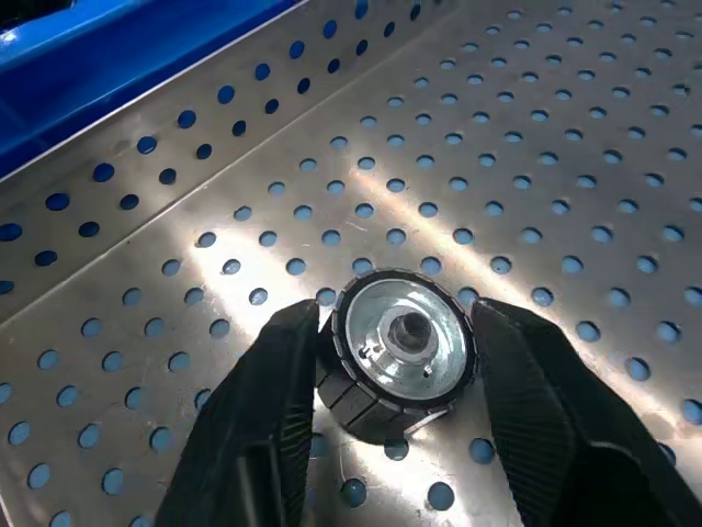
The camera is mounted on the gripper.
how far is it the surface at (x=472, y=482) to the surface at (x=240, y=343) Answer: about 2.9 in
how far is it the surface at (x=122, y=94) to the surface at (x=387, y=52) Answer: about 4.4 in
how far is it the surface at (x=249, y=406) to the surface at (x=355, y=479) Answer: about 2.2 in
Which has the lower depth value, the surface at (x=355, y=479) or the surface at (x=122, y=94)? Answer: the surface at (x=355, y=479)
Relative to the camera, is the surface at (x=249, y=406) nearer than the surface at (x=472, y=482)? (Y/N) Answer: Y
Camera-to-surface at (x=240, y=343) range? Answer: about 5.2 in
